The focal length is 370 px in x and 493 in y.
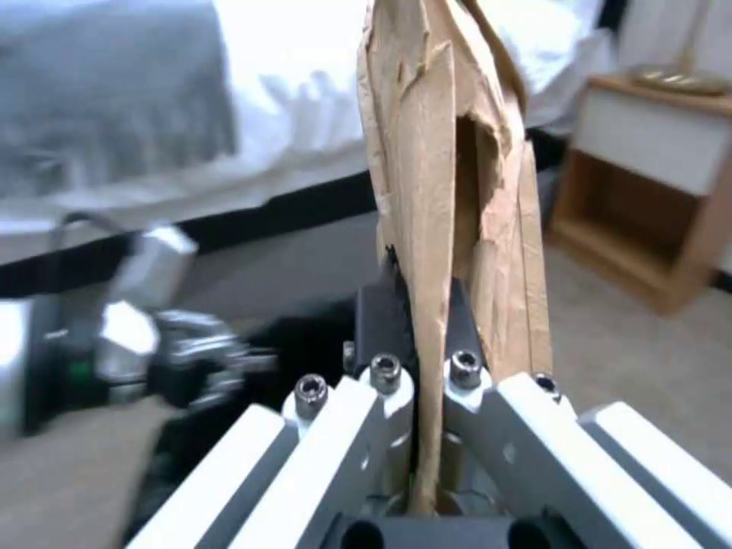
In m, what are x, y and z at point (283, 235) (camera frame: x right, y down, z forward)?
(-0.203, -0.073, 0.903)

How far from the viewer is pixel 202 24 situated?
24.36 inches

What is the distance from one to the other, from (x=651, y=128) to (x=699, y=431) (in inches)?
23.71

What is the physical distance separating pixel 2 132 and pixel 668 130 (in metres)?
1.404

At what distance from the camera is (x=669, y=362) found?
36.94 inches

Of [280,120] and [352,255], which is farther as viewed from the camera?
[352,255]

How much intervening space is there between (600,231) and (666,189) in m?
0.229

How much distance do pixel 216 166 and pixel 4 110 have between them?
281mm

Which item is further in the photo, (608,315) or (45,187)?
(608,315)

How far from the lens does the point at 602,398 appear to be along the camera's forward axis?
2.745ft

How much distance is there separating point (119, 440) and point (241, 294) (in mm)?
341

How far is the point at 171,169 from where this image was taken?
0.636 m

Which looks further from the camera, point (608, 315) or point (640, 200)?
point (640, 200)

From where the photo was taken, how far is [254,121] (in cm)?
68.0

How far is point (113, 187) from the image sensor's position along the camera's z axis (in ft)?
1.985

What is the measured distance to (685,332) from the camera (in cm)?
102.7

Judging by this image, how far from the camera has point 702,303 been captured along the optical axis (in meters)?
1.133

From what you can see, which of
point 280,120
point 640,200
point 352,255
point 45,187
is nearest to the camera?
point 45,187

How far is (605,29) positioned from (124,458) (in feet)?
5.604

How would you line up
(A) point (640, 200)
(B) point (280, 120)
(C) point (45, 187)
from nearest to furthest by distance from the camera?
(C) point (45, 187) < (B) point (280, 120) < (A) point (640, 200)

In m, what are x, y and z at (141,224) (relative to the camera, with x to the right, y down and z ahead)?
(-0.409, -0.069, 0.668)

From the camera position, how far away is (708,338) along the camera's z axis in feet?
3.332

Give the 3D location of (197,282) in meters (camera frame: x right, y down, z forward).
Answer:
(-0.398, 0.013, 0.870)
